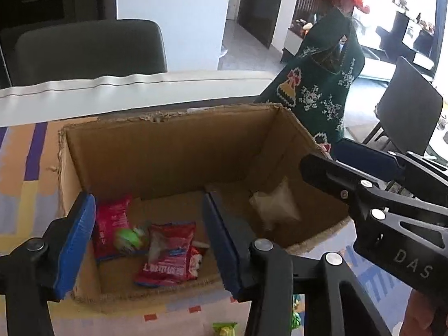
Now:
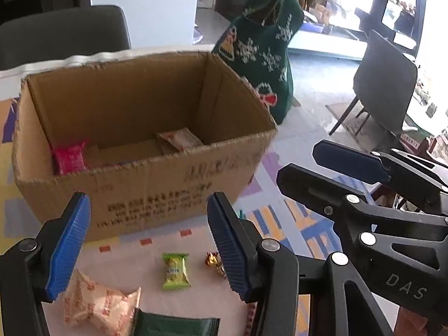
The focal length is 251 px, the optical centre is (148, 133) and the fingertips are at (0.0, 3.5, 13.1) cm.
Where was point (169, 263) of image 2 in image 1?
[220, 333]
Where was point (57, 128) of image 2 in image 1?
[97, 183]
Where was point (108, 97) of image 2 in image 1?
[164, 153]
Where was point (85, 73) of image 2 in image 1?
[140, 126]
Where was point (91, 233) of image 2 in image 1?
[136, 300]
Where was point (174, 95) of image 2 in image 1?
[235, 149]
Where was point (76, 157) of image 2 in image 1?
[119, 218]
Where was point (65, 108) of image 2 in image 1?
[110, 163]
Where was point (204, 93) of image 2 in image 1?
[267, 147]
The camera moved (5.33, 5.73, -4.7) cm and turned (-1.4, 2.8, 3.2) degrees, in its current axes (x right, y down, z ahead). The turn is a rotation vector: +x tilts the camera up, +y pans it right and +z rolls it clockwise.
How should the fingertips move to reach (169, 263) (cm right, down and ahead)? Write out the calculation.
Match in image 1: (220, 333)
Lens distortion: too large to triangulate
Depth ≈ 24.7 cm
Right of the camera ≈ 2.3 cm
Down from the camera ≈ 14.3 cm
From the fingertips = (right, down, depth) − fingertips = (2.3, 14.3, 24.7) − (0.0, 3.5, 13.1) = (2.3, 10.8, 11.6) cm
Would the fingertips close on that exact spot? no
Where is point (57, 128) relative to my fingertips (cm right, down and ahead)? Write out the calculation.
Match in image 1: (97, 183)
Lens distortion: small
With the camera's turn undone = (97, 183) rotated by (1.4, -2.8, -3.2) degrees = (87, 180)
Shift in y = 180 − 128 = 52 px
Pixels from centre = 180 − 133 = 47 px
Depth = (focal length × move down − pixels from centre × move ahead) ÷ shift = (251 × 5.73 − 47 × (-4.7)) ÷ 52 = (1438.23 − (-220.9)) ÷ 52 = 1659.13 ÷ 52 = 31.9 cm
Right of the camera ≈ -12.1 cm
Down from the camera ≈ -0.6 cm
From the fingertips = (right, down, depth) − fingertips = (-12.1, -0.6, 31.9) − (0.0, 3.5, 13.1) = (-12.1, -4.1, 18.8) cm
Would the fingertips close on that exact spot? no
